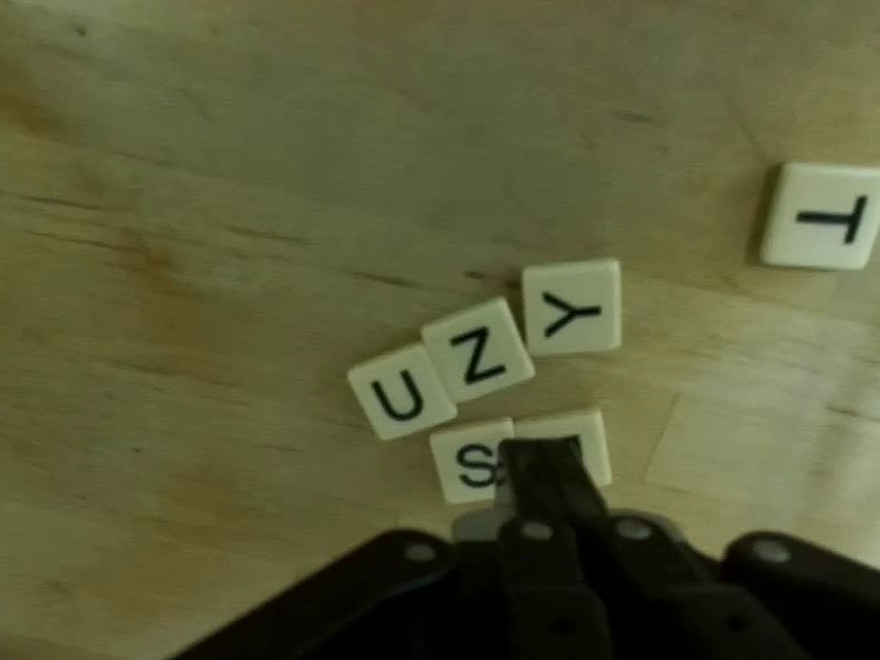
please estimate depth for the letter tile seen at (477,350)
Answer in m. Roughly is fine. 0.17
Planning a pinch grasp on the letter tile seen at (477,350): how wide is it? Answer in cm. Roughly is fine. 2
